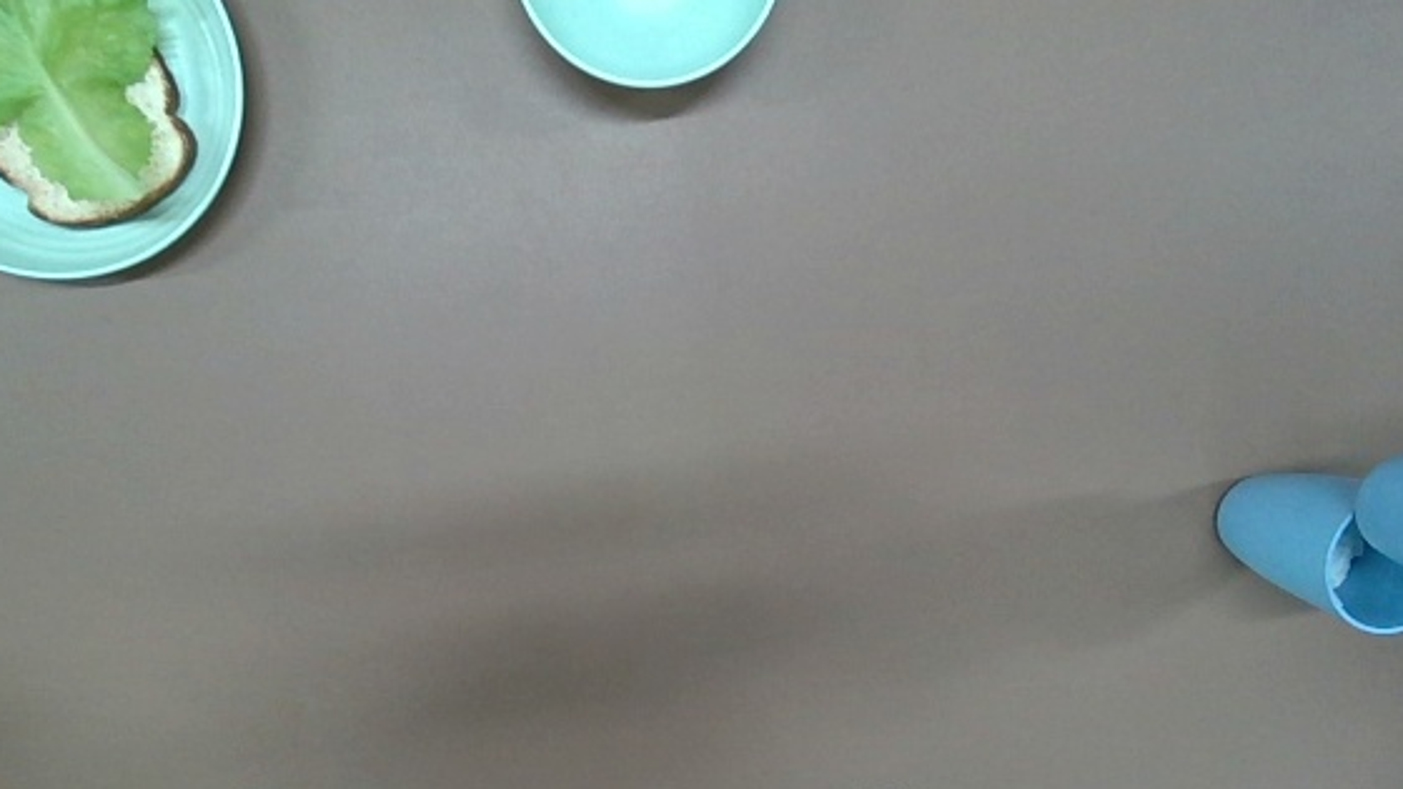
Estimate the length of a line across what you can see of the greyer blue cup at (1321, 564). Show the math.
Physical size: about 5.9 cm
Endpoints: (1302, 600), (1355, 505)
Size in the image = sqrt((1355 - 1302)^2 + (600 - 505)^2) = 109 px
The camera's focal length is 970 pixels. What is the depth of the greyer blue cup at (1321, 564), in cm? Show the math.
Distance from the camera = focal length * physical size / size in the image = 970 * 5.9 / 109 = 52.5 cm
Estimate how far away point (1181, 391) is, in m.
0.59
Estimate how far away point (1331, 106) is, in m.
0.57
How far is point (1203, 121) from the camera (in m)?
0.56
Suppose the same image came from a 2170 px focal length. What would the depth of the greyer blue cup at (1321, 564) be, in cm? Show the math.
Distance from the camera = focal length * physical size / size in the image = 2170 * 5.9 / 109 = 117.5 cm
